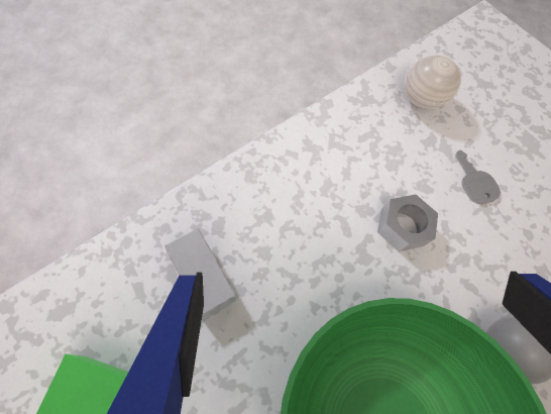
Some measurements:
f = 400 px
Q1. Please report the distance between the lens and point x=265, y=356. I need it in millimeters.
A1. 242 millimeters

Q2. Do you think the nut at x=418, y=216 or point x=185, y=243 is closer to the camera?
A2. Point x=185, y=243

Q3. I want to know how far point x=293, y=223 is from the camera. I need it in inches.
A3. 10.9 inches

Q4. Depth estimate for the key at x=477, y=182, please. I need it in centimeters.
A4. 30.4 centimeters

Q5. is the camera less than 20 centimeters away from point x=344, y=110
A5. No

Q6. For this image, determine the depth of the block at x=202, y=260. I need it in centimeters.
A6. 24.0 centimeters

